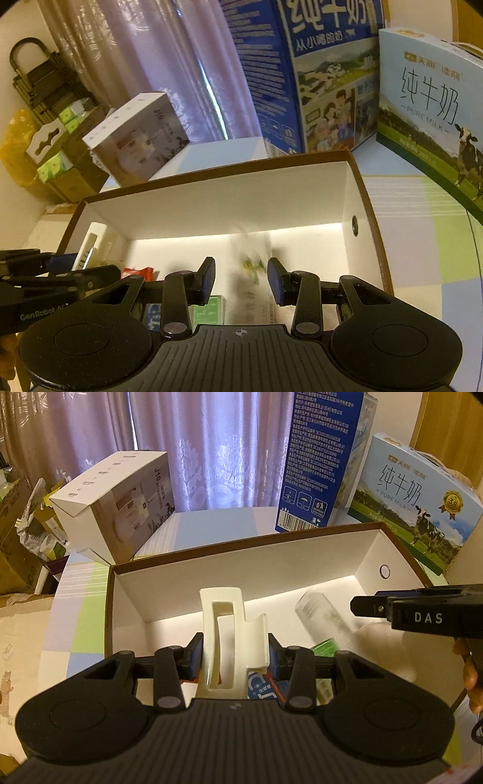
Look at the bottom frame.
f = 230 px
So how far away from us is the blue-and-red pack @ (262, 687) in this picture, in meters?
From the lens, the blue-and-red pack @ (262, 687) is about 0.213 meters away.

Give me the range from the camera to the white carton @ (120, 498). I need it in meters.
The camera sees the white carton @ (120, 498) at a depth of 0.282 meters.

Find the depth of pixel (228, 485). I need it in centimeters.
Relative to the camera, pixel (228, 485) sits at a depth of 127.3 centimeters.

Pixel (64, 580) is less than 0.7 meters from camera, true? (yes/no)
Yes.

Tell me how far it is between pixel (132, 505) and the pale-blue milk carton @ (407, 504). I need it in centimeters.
Pixel (132, 505) and the pale-blue milk carton @ (407, 504) are 51.1 centimeters apart.

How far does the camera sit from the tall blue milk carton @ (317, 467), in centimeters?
The tall blue milk carton @ (317, 467) appears at a camera distance of 27.5 centimeters.

